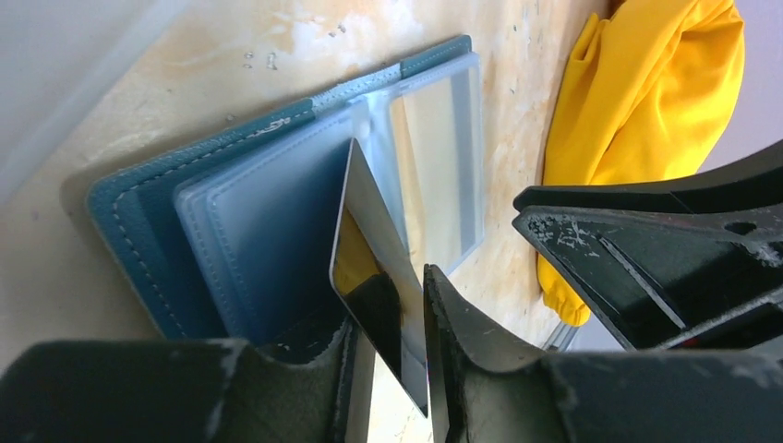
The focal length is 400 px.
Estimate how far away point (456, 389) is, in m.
0.07
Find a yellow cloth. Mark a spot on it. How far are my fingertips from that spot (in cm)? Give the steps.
Where the fingertips would meet: pixel (398, 273), depth: about 14.9 cm
Yellow cloth: pixel (656, 60), depth: about 28.7 cm
Ahead = object depth - fingertip depth = 28.7 - 14.9 = 13.8 cm
Right of the fingertips: about 18.8 cm
Down from the fingertips: about -13.7 cm
Straight-line distance = sqrt(ahead^2 + right^2 + down^2) = sqrt(13.8^2 + 18.8^2 + (-13.7)^2) = 27.0 cm
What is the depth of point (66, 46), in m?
0.07
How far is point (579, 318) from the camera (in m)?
0.36
